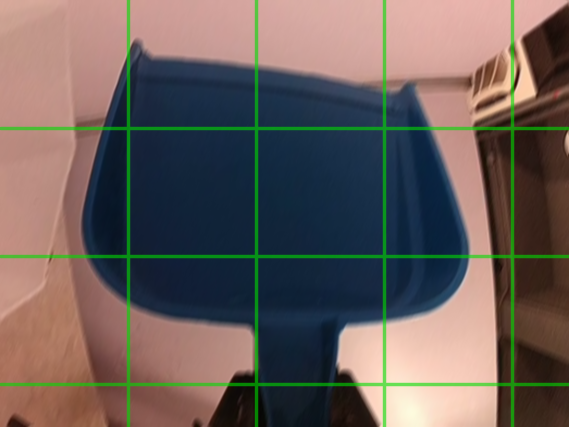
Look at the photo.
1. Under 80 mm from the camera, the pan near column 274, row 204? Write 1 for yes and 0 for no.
0
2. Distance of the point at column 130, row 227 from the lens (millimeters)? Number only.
115
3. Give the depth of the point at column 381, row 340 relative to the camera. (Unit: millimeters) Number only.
797
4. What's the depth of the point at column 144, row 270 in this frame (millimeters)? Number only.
111
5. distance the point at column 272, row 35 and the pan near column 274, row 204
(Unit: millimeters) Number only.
465
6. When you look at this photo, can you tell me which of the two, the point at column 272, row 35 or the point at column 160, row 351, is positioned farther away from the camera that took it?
point at column 160, row 351
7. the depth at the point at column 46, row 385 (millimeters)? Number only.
503
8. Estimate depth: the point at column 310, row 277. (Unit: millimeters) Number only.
122
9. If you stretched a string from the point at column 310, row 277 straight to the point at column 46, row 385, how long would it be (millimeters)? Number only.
610
